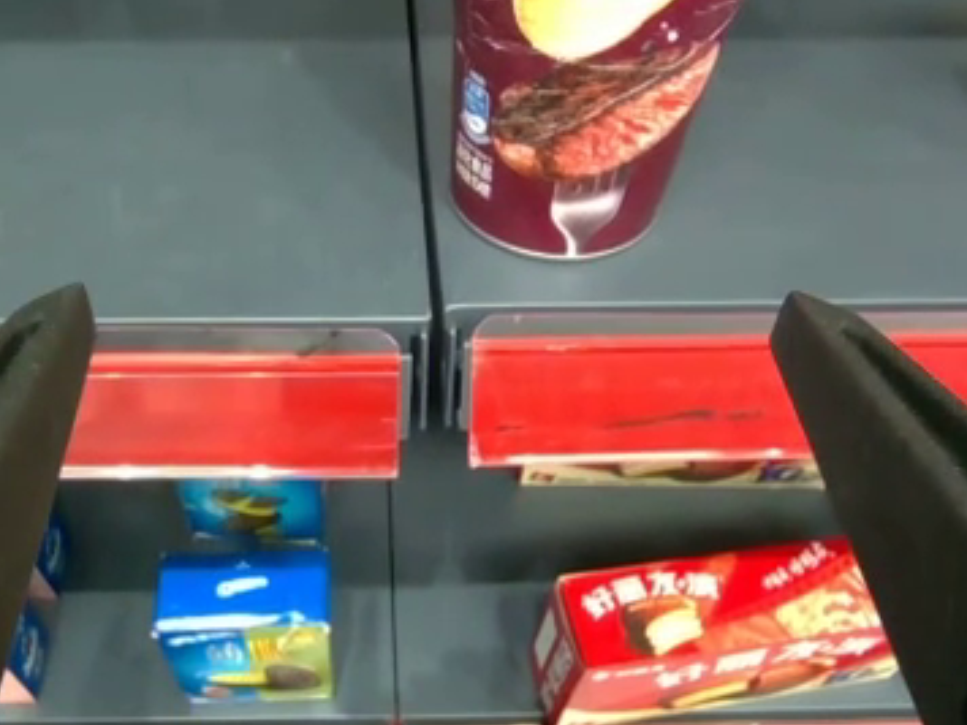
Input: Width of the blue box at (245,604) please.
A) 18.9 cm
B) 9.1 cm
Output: B)
